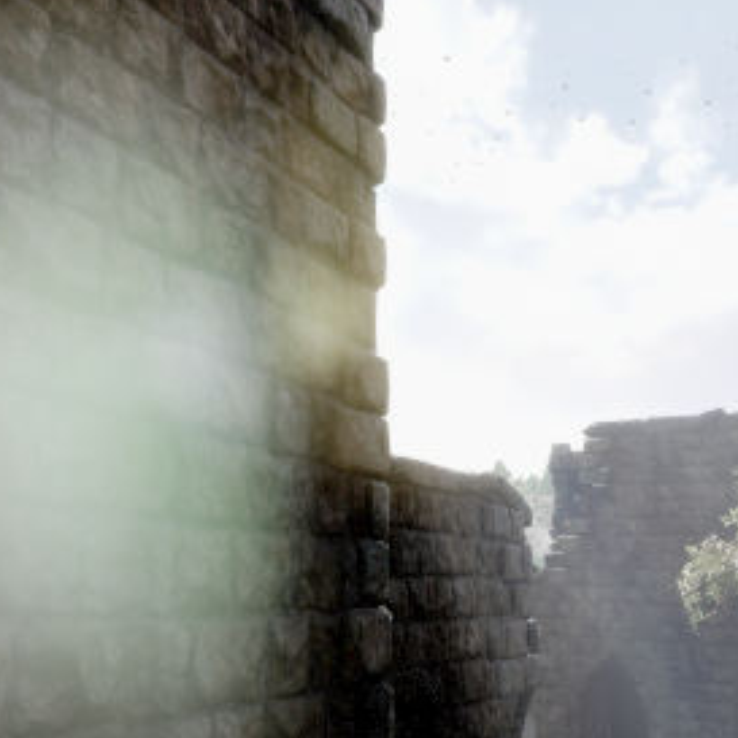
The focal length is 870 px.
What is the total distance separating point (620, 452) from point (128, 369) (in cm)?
2102

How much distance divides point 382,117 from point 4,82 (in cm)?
339

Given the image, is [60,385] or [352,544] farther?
[352,544]

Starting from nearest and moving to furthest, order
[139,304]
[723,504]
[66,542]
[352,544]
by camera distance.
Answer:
[66,542]
[139,304]
[352,544]
[723,504]

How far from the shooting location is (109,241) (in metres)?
3.72

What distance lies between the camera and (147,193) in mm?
3972

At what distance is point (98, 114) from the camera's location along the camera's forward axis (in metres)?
3.74

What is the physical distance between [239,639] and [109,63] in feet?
9.21

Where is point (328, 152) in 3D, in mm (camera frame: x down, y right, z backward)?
(-1412, -288, -5579)

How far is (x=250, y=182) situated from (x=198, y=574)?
214cm

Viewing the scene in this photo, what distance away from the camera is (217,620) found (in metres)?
4.08

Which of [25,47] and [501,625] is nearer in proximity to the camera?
[25,47]

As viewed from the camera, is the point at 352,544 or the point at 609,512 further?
the point at 609,512

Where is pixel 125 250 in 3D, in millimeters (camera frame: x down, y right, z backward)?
(-542, -1116, -3802)

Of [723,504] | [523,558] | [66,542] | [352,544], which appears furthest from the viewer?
[723,504]

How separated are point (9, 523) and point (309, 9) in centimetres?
397

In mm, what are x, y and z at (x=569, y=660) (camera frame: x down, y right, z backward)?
(7272, 4847, -22755)

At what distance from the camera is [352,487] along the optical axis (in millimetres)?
5338

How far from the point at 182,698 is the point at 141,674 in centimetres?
30

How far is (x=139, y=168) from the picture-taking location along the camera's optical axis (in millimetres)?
3943

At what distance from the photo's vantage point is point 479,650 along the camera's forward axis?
374 inches

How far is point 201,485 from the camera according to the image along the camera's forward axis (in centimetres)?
409

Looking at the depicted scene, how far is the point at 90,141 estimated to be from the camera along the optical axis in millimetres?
3678
